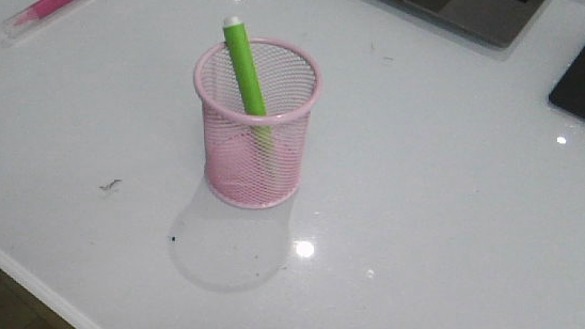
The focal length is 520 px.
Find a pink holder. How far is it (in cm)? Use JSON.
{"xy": [254, 153], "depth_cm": 36.9}
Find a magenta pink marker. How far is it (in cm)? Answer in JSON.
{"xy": [29, 17], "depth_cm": 53.6}
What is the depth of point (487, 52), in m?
0.551
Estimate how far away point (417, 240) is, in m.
0.411
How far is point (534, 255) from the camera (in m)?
0.409
